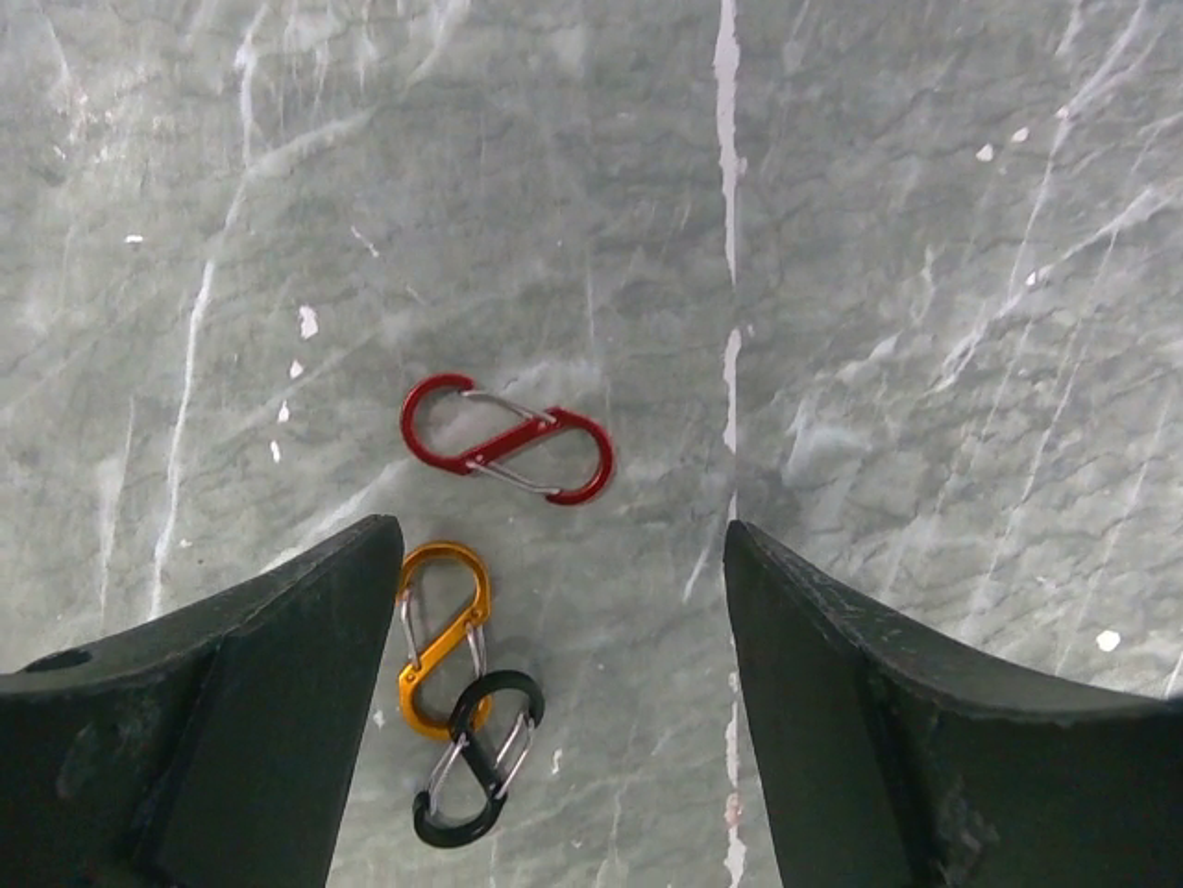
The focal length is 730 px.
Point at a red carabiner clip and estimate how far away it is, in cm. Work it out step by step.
Position in the image: (551, 420)
Endpoints: (403, 405), (608, 474)
Size in pixels = √((608 - 403)² + (474 - 405)²) = 216 px
True size ≈ 5.1 cm
Depth = focal length · true size / size in pixels = 730 · 5.1 / 216 = 17.2 cm
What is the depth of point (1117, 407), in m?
0.201
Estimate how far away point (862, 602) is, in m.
0.105
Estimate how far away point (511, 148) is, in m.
0.166
